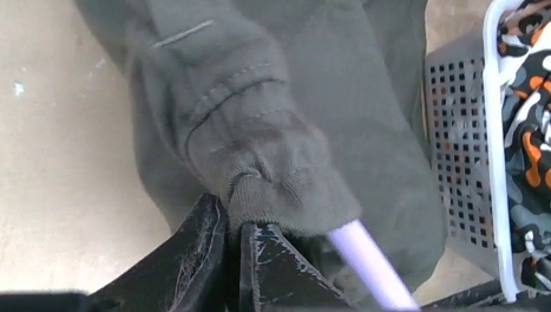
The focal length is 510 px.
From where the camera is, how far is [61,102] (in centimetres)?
32.5

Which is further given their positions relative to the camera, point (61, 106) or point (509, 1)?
point (509, 1)

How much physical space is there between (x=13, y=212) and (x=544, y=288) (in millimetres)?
403

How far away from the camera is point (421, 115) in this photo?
0.50 meters

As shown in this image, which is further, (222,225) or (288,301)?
(222,225)

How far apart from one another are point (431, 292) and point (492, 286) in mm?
96

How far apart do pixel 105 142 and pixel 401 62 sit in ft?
0.90

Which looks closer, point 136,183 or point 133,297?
point 133,297

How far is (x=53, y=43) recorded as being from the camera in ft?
1.05

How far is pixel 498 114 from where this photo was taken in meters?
0.40

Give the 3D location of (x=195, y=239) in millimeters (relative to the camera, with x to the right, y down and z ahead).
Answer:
(-16, 17, 104)

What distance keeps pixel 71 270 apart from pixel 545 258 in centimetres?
36.3

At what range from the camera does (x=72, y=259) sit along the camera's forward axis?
1.096ft

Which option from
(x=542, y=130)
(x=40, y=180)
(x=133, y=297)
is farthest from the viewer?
(x=542, y=130)

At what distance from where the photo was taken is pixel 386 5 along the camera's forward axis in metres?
0.45

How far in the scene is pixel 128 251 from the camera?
1.161 feet

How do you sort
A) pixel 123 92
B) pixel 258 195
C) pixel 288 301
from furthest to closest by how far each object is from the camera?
pixel 123 92 > pixel 258 195 > pixel 288 301

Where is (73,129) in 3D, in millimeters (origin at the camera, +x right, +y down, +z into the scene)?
(-134, -18, 331)

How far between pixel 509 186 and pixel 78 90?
0.34 m

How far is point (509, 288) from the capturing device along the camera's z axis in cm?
41.5

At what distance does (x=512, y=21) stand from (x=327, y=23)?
0.17 metres

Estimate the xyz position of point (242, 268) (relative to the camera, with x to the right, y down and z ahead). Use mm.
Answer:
(-6, 20, 91)

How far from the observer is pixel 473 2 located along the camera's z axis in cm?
55.1
